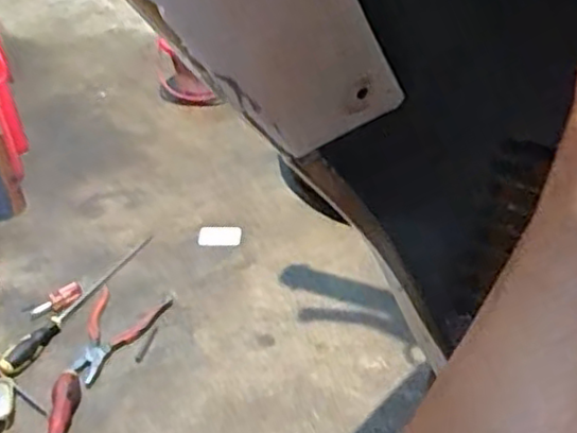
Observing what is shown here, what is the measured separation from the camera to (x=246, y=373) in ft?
3.353

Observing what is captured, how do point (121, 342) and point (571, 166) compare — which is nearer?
point (571, 166)

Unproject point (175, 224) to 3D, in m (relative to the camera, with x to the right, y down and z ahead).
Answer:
(-0.202, 0.015, 1.284)

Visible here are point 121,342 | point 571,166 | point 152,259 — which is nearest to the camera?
point 571,166

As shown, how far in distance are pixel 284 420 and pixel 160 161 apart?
0.668 metres

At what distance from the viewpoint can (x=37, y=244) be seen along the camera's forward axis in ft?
4.201

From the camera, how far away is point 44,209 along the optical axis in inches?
53.52

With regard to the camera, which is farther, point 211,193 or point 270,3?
point 211,193

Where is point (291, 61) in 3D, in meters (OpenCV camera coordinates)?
(0.001, -0.091, 0.433)

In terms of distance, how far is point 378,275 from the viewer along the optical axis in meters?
1.174

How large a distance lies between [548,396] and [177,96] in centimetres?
149.9

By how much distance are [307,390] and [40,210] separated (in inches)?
26.12

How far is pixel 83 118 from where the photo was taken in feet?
5.472

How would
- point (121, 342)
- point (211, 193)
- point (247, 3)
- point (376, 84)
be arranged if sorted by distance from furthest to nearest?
point (211, 193), point (121, 342), point (376, 84), point (247, 3)

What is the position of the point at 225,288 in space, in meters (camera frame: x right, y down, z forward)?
(-0.103, 0.117, 1.165)

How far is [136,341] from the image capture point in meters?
1.065

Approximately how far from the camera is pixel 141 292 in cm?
115.8

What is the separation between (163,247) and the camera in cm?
124.6

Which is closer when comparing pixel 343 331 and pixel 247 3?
pixel 247 3

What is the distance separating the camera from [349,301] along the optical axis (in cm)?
112.4

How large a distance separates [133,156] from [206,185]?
188 millimetres

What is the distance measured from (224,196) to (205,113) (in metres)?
0.327

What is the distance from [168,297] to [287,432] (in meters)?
0.323
